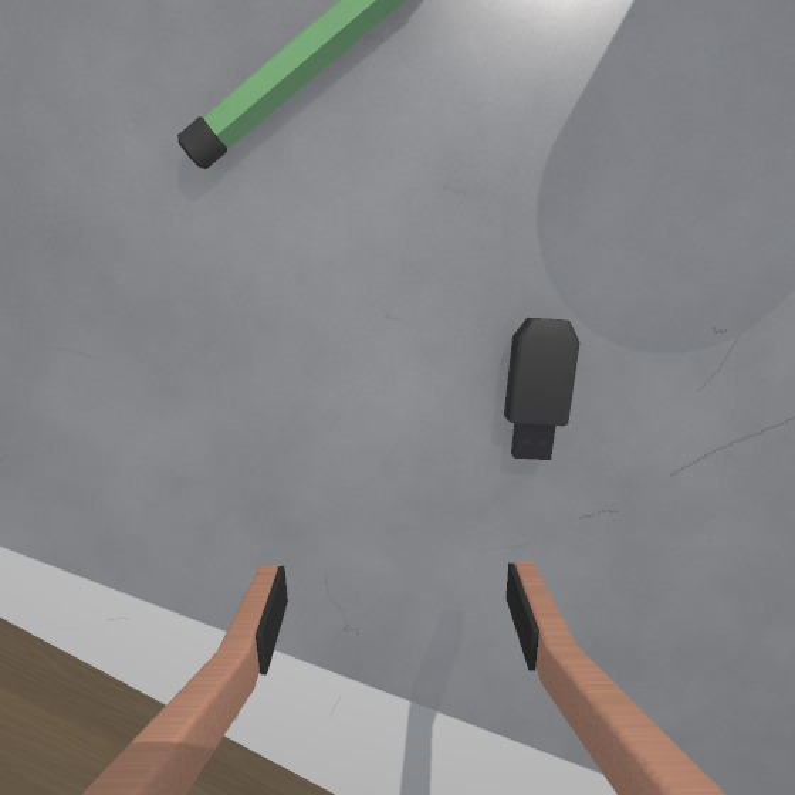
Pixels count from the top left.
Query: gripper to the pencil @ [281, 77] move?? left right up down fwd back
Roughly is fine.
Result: left 3 cm, up 13 cm, forward 4 cm
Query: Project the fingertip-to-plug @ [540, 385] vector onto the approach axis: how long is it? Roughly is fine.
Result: roughly 3 cm
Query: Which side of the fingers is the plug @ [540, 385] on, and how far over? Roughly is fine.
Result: right 4 cm
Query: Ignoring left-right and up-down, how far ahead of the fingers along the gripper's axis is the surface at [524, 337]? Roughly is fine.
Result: roughly 3 cm
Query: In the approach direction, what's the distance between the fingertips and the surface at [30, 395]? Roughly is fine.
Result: roughly 4 cm
